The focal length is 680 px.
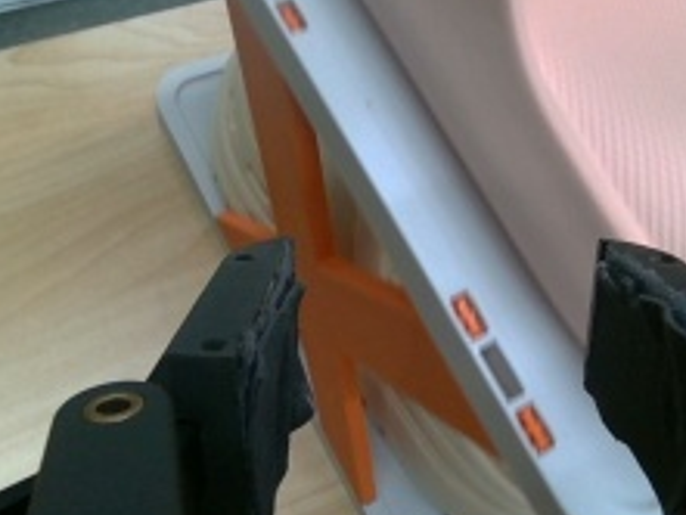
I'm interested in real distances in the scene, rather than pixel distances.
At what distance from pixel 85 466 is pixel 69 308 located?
252 mm

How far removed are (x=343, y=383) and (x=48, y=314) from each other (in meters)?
0.142

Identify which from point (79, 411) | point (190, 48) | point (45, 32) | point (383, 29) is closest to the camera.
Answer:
point (79, 411)

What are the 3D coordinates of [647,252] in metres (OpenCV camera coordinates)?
(0.045, -0.001, 0.098)

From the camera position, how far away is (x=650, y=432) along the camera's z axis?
0.086 m

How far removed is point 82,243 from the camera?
31.0 cm

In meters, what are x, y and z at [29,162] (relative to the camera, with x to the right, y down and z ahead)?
(-0.145, -0.044, 0.322)

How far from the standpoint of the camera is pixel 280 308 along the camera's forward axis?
0.308 feet

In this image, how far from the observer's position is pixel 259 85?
0.192 m

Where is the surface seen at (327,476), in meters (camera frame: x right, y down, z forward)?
(-0.006, 0.094, 0.288)

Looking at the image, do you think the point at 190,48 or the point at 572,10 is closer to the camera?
the point at 572,10

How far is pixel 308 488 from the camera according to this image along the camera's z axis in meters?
0.284

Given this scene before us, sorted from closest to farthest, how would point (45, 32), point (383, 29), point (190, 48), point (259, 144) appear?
point (383, 29) < point (259, 144) < point (190, 48) < point (45, 32)

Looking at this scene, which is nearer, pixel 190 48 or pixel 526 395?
pixel 526 395

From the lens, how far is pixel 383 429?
284mm

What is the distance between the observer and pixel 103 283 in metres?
0.305

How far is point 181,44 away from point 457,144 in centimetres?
25.4

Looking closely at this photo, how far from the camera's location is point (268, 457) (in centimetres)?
8.7

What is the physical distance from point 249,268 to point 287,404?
2.0cm

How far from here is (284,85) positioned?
0.176m

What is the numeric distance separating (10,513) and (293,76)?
11.9 cm

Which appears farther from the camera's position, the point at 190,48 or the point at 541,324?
the point at 190,48
